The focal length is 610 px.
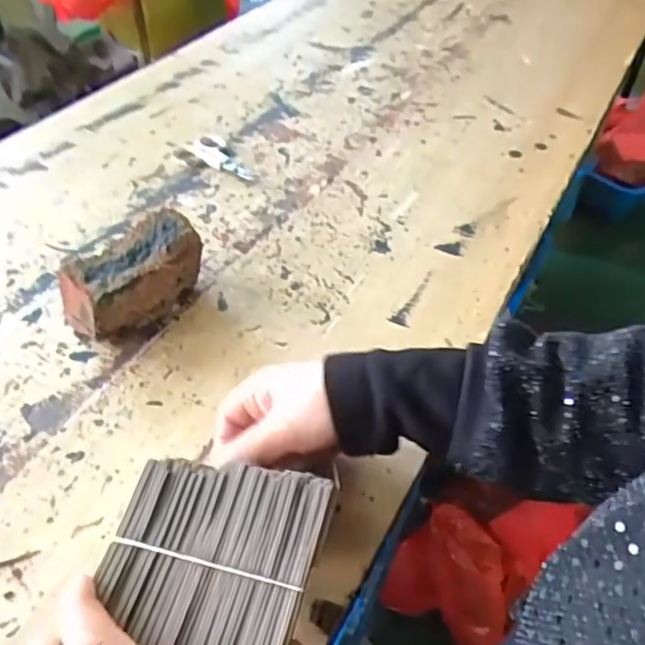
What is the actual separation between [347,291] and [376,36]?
0.576 metres

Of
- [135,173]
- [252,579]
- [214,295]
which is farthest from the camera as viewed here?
[135,173]

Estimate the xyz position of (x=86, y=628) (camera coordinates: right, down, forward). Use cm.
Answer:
(-9.6, 12.4, 24.7)

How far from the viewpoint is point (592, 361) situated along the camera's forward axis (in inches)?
12.79

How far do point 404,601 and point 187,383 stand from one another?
81.6cm

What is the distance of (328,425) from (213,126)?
20.01 inches

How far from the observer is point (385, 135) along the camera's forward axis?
71.3cm

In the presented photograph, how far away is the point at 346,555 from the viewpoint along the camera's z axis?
360mm

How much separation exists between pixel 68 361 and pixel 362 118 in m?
0.466

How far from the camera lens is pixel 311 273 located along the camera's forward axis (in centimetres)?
54.3

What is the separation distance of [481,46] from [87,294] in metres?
0.730

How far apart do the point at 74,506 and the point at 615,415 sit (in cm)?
32.4

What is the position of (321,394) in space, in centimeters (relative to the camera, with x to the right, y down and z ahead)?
(-0.1, 4.1, 34.7)

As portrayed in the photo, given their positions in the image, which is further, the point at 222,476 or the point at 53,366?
the point at 53,366

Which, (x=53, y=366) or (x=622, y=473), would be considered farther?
(x=53, y=366)

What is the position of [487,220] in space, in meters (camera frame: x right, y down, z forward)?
(0.162, -0.100, 0.595)

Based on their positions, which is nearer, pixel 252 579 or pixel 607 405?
pixel 252 579

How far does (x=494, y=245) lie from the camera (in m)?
0.572

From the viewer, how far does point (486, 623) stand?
40.10 inches

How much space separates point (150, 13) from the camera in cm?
194.1

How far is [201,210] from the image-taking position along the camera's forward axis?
2.016 ft

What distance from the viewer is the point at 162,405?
1.450 ft

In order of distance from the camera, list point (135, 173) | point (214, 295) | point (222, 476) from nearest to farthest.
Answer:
1. point (222, 476)
2. point (214, 295)
3. point (135, 173)
